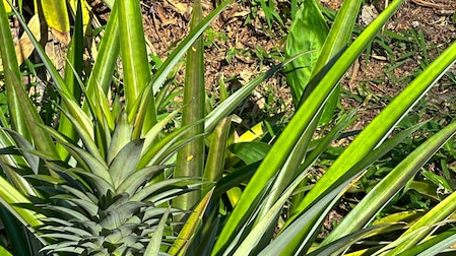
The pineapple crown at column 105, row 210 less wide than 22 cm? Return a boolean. True
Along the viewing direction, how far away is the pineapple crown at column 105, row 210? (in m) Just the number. 1.169
